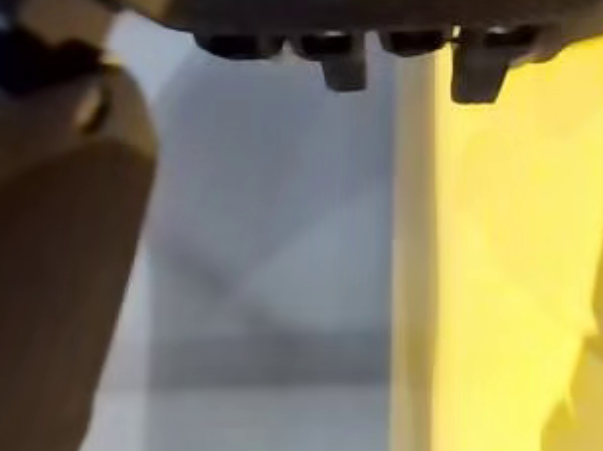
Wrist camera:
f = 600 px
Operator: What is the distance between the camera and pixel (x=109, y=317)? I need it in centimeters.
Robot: 7.3 centimeters
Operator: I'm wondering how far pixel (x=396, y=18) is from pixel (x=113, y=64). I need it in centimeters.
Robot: 3.4 centimeters
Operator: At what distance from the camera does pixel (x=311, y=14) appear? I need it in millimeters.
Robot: 69 millimeters
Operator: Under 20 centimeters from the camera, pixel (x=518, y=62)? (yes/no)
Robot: Yes
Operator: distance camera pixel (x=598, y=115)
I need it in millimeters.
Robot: 130 millimeters
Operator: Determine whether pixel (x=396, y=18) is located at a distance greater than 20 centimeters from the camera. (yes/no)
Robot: No
